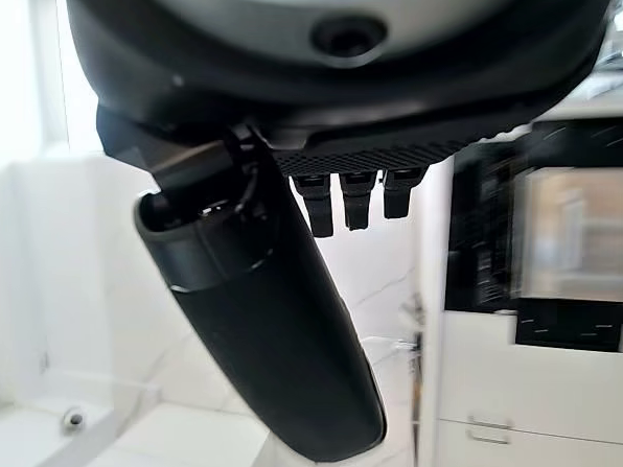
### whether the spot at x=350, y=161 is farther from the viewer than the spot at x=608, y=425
Nope

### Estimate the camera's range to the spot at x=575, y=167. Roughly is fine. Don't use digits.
Nine hundred twenty-three millimetres

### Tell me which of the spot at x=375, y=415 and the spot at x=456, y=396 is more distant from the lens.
The spot at x=456, y=396

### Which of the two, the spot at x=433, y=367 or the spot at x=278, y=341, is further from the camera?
The spot at x=433, y=367

